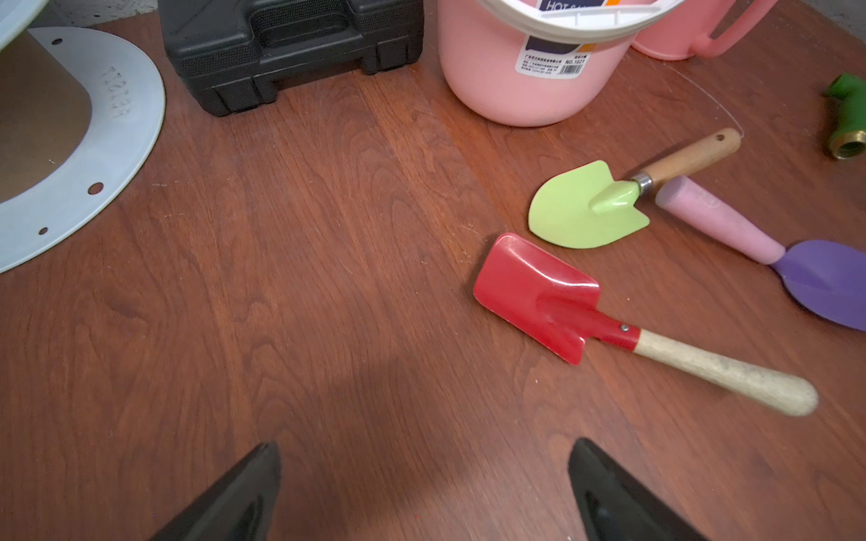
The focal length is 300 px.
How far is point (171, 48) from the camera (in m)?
0.246
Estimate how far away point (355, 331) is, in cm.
22.3
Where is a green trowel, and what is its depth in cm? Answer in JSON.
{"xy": [584, 213], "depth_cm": 26.3}
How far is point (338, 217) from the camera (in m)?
0.259
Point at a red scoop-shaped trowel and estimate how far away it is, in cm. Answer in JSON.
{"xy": [530, 288], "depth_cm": 23.1}
